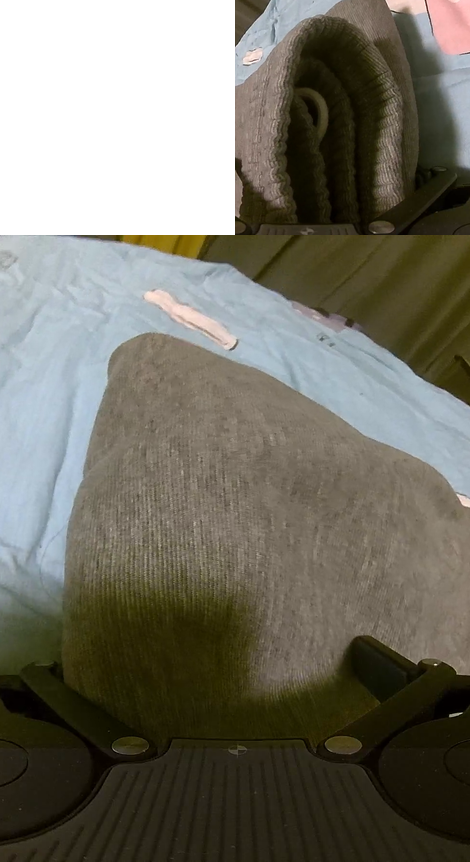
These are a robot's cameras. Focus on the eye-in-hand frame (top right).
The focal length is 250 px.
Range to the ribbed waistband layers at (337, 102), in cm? From the viewpoint of this photo, the ribbed waistband layers at (337, 102) is 11.2 cm away.
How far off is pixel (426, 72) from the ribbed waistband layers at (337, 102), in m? The distance separating the ribbed waistband layers at (337, 102) and pixel (426, 72) is roughly 0.072 m.
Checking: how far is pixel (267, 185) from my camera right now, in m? Pixel (267, 185) sits 0.082 m from the camera.
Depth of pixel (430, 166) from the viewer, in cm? Along the camera's viewing axis, pixel (430, 166) is 13.1 cm out.
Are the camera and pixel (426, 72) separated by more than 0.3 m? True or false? False.
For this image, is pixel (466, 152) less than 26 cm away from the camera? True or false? True.
